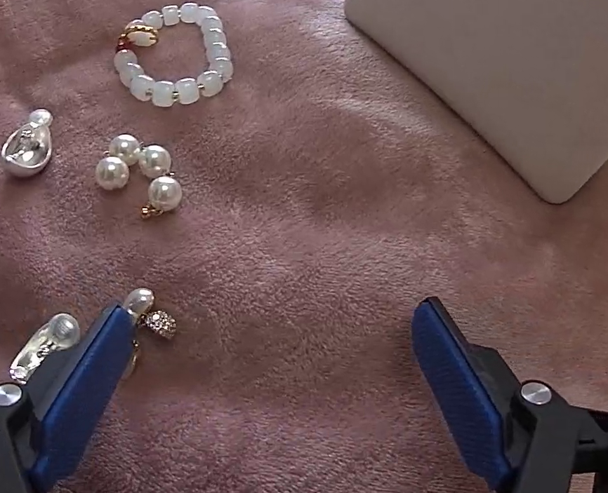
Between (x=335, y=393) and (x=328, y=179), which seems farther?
(x=328, y=179)

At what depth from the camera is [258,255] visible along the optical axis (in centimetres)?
13.4

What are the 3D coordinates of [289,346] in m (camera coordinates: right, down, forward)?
(-0.004, 0.029, 0.123)

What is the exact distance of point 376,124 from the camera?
167 millimetres

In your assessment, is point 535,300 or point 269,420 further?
point 535,300

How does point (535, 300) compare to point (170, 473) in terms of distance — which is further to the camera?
point (535, 300)

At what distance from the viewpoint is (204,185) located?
5.67 inches

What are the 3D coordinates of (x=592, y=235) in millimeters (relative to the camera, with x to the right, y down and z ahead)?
(123, -1, 153)

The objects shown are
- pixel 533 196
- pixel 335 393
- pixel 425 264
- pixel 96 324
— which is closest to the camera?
pixel 96 324

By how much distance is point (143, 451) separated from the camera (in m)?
0.103

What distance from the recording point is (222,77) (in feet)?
0.546

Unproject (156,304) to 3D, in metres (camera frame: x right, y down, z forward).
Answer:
(-0.043, 0.018, 0.122)

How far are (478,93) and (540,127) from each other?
32mm

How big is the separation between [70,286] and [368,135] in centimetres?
12.1

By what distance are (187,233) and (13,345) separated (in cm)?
6.7

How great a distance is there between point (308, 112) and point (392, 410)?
0.375 ft

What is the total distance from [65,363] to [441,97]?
183mm

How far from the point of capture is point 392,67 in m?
0.192

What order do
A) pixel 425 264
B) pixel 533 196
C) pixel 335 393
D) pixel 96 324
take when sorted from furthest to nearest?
pixel 533 196 → pixel 425 264 → pixel 335 393 → pixel 96 324

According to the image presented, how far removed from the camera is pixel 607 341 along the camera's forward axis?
0.418 ft

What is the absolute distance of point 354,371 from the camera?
0.122 metres

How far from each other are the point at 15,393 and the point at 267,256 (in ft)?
0.279

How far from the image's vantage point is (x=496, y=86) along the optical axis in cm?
15.8
